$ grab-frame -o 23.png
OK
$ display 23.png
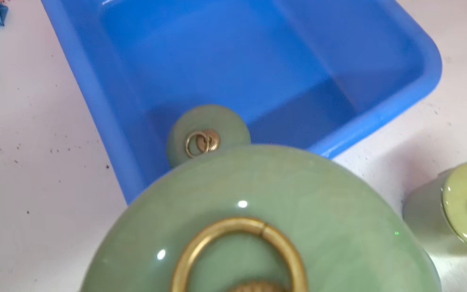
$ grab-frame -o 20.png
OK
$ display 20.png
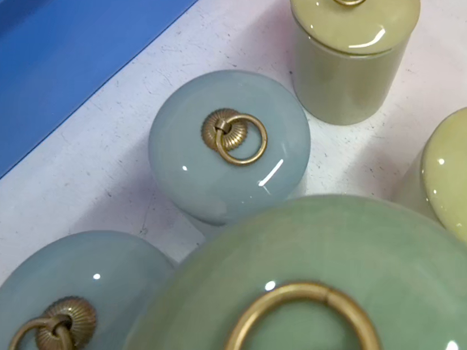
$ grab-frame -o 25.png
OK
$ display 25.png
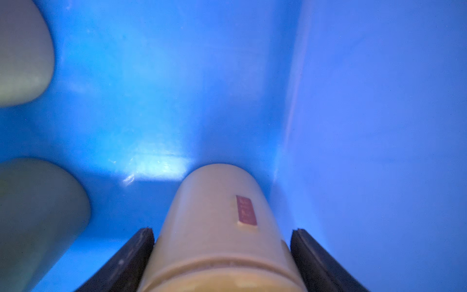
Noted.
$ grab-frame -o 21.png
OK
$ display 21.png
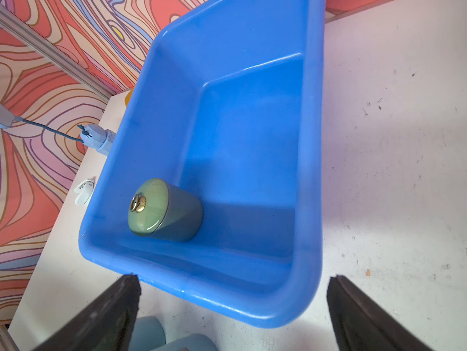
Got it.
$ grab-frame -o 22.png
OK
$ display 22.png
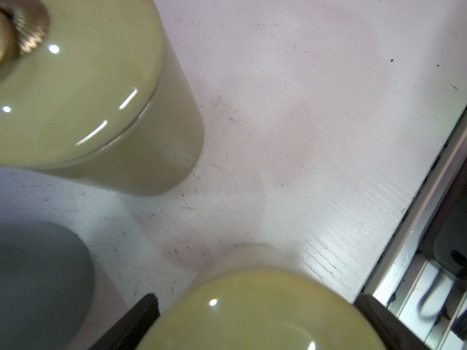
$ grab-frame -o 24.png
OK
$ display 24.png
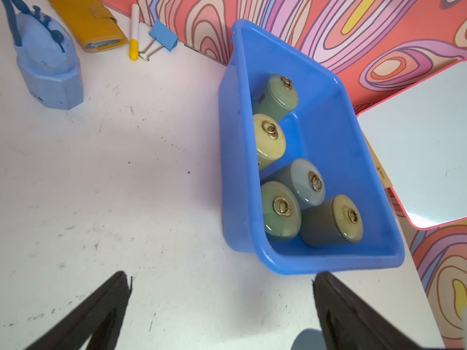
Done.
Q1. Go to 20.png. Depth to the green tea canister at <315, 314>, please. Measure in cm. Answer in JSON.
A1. {"answer_cm": 6.1}

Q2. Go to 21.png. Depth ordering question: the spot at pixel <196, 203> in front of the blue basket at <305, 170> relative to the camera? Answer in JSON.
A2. {"answer": false}

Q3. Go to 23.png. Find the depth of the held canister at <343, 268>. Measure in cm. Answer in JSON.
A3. {"answer_cm": 6.2}

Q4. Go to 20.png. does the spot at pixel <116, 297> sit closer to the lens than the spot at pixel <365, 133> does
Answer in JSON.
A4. {"answer": true}

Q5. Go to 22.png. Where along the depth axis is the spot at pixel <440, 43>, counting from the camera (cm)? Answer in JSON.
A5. {"answer_cm": 16.7}

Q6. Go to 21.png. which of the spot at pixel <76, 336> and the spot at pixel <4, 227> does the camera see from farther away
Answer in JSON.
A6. {"answer": "spot at pixel <4, 227>"}

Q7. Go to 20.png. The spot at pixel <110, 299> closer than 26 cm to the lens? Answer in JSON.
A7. {"answer": true}

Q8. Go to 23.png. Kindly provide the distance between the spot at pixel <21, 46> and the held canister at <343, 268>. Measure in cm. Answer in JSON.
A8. {"answer_cm": 51.8}

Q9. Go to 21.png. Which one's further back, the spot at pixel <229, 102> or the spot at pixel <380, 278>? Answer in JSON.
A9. {"answer": "spot at pixel <229, 102>"}

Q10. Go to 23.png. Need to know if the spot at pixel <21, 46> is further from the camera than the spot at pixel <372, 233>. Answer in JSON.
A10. {"answer": true}

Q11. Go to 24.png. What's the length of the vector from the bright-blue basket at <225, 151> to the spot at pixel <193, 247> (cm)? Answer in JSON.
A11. {"answer_cm": 15.5}

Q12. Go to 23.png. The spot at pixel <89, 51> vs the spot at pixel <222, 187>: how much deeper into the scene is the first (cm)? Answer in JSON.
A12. {"answer_cm": 24.2}

